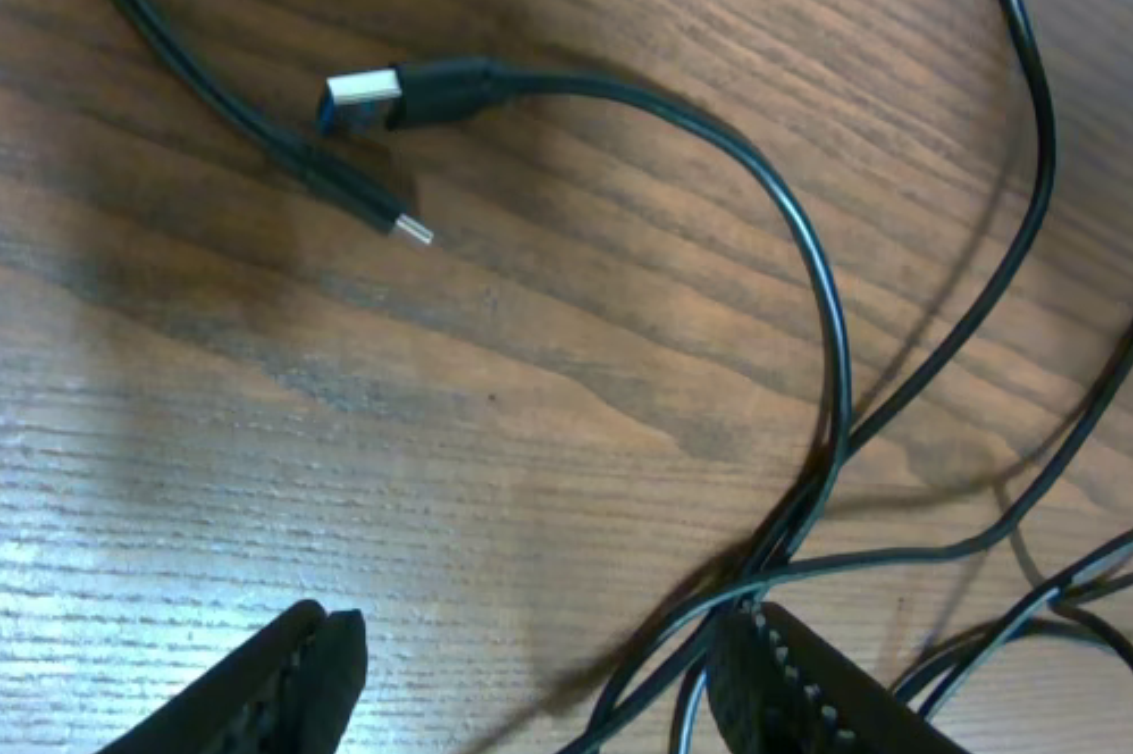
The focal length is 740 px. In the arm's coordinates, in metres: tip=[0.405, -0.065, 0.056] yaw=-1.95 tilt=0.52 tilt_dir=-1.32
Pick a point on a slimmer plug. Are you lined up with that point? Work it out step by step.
Slimmer plug: pixel (403, 225)
Spot straight below the gripper: (402, 501)
Error right in the picture: about 0.000 m
Error up in the picture: about 0.056 m
Picture right, in the arm's axes = (cos(yaw), sin(yaw)) = (cos(-1.95), sin(-1.95)) = (-0.370, -0.929)
Picture up, in the arm's axes = (-sin(yaw), cos(yaw)) = (0.929, -0.370)
Move = error right * picture right + error up * picture up = 0.000 * (-0.370, -0.929) + 0.056 * (0.929, -0.370) = (0.052, -0.021) m
New position = tip + move = (0.405, -0.065) + (0.052, -0.021) = (0.457, -0.086) m
Length of the move = sqrt(0.052^2 + (-0.021)^2) = 0.056 m
Lined up (within 0.02 m)? 0.056 >= 0.02, so no
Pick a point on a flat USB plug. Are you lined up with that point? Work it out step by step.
Flat USB plug: pixel (375, 89)
Spot straight below the gripper: (402, 501)
Error right in the picture: about -0.007 m
Error up in the picture: about 0.078 m
Picture right, in the arm's axes = (cos(yaw), sin(yaw)) = (cos(-1.95), sin(-1.95)) = (-0.370, -0.929)
Picture up, in the arm's axes = (-sin(yaw), cos(yaw)) = (0.929, -0.370)
Move = error right * picture right + error up * picture up = -0.007 * (-0.370, -0.929) + 0.078 * (0.929, -0.370) = (0.075, -0.022) m
New position = tip + move = (0.405, -0.065) + (0.075, -0.022) = (0.480, -0.087) m
Length of the move = sqrt(0.075^2 + (-0.022)^2) = 0.078 m
Lined up (within 0.02 m)? 0.078 >= 0.02, so no
